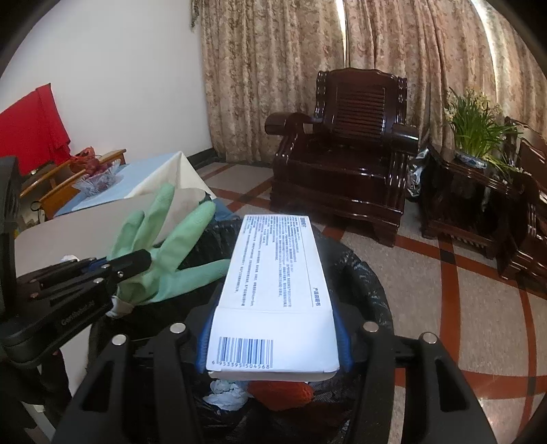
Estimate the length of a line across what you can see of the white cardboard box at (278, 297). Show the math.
Real size ≈ 5.3 cm
Endpoints: (220, 296), (330, 298)
Size in pixels = √((330 - 220)² + (298 - 296)²) = 110 px
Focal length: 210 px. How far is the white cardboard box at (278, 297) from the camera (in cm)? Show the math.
Depth = focal length · real size / size in pixels = 210 · 5.3 / 110 = 10.1 cm
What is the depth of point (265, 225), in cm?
15.5
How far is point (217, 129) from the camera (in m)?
2.314
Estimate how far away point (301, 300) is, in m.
0.096
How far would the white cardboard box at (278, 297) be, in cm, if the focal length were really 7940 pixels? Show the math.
Depth = focal length · real size / size in pixels = 7940 · 5.3 / 110 = 382.6 cm
